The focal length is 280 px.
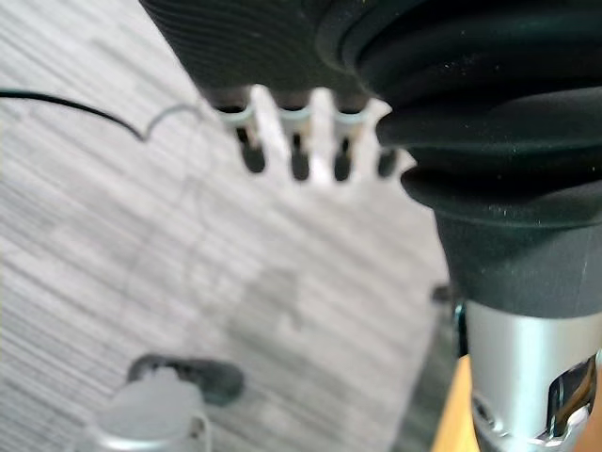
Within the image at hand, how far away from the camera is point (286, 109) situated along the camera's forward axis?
13.0 centimetres

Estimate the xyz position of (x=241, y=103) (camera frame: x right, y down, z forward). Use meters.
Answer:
(-0.029, -0.055, 0.118)

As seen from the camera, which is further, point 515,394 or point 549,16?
point 515,394

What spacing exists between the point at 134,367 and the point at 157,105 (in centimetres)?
51.3

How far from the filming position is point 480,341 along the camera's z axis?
8.2cm

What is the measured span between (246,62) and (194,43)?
16mm

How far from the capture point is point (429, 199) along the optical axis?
73 millimetres

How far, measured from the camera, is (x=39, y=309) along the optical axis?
446mm

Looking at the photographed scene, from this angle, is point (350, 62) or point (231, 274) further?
point (231, 274)

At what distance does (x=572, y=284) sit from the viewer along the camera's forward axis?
6.1cm

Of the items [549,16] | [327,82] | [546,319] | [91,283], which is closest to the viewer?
[549,16]

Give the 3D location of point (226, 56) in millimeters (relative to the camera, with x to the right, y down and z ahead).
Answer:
(-26, -54, 87)

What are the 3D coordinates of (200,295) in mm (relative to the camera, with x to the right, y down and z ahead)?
(-205, 112, 532)

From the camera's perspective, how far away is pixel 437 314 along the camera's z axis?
70.0 centimetres

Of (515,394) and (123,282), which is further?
(123,282)

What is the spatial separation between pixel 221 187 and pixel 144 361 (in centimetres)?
34.7

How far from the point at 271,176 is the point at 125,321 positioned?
39.7 cm

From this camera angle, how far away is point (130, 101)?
58.9 centimetres

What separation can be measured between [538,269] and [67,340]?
0.604m

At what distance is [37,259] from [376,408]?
0.675 meters

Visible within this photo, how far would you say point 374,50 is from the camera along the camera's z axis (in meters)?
0.065

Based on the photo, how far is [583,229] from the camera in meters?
0.056

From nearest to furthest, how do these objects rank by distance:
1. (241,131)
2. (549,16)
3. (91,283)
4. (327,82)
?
1. (549,16)
2. (327,82)
3. (241,131)
4. (91,283)
